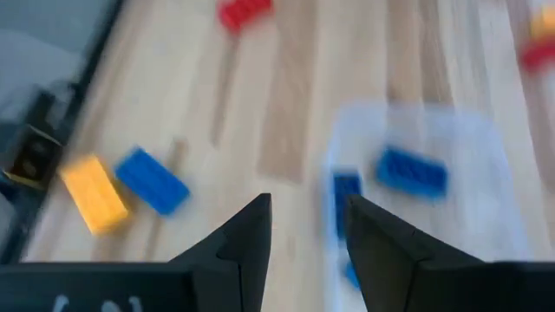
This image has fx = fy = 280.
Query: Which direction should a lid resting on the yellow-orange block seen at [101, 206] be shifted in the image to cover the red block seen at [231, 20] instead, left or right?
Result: Right
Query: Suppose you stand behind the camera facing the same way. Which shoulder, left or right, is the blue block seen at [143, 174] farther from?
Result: Right
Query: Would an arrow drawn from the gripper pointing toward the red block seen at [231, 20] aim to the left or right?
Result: Left
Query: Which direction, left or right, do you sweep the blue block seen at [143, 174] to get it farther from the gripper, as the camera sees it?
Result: Left
